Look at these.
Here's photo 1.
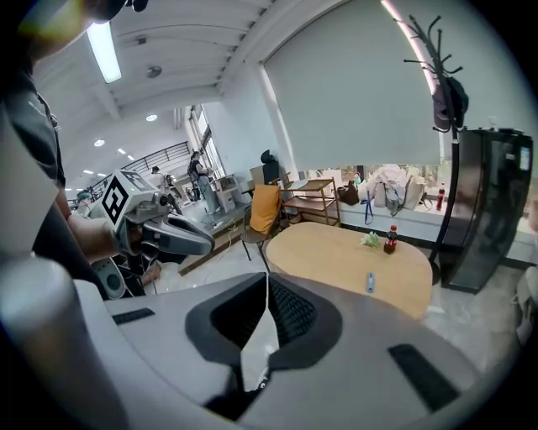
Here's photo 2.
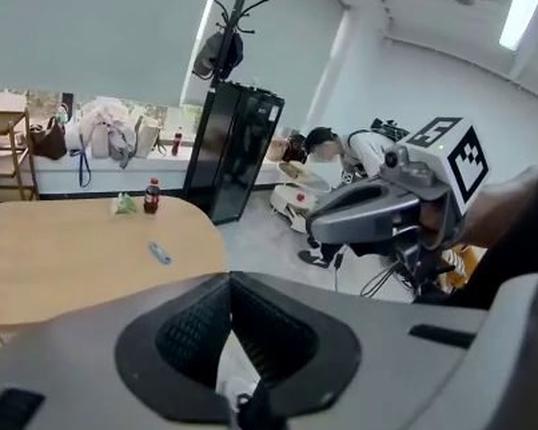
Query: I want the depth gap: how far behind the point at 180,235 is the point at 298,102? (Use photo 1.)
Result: 117.7 cm
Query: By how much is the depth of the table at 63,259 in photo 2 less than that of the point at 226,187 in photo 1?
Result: 232.2 cm
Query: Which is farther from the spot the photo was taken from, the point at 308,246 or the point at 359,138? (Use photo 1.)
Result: The point at 359,138
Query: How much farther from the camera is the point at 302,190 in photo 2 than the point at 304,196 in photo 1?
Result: 57.2 cm
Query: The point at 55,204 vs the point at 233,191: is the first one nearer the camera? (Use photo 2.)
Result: Yes
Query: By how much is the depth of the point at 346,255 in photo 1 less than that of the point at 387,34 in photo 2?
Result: 161.1 cm
